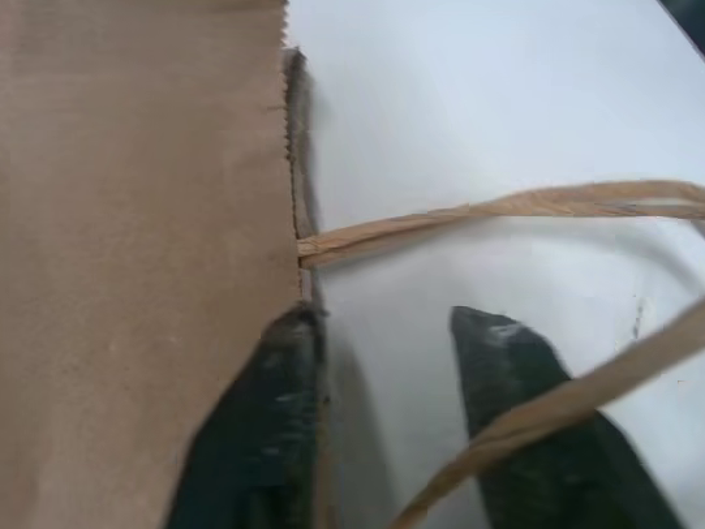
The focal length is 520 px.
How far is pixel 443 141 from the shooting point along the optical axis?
0.146m

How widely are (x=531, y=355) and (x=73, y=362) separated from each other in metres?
0.086

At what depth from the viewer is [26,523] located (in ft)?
0.294

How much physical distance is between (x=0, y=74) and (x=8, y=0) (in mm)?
24

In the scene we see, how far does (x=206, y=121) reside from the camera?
122 millimetres

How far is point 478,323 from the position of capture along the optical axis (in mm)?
86

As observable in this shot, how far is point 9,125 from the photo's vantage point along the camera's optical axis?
0.401 feet

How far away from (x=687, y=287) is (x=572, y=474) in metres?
0.081

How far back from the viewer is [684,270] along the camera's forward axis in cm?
12.0

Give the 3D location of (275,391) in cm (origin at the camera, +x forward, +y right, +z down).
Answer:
(7.0, -1.1, 1.7)

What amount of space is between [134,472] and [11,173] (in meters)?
0.075

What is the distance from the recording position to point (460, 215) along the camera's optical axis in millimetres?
129

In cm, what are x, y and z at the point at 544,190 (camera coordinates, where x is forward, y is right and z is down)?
(12.8, 4.7, -1.8)

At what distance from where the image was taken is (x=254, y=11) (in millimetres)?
140

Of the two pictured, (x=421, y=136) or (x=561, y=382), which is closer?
(x=561, y=382)

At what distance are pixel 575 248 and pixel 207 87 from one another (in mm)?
99

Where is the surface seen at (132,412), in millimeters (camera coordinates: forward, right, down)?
(98, -43, 29)

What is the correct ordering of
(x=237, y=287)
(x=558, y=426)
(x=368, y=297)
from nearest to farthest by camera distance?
(x=558, y=426)
(x=237, y=287)
(x=368, y=297)

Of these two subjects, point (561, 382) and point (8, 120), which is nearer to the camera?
point (561, 382)

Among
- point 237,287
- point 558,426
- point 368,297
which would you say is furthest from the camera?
point 368,297

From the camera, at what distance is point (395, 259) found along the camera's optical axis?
0.135 metres

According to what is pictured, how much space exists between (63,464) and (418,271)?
89mm
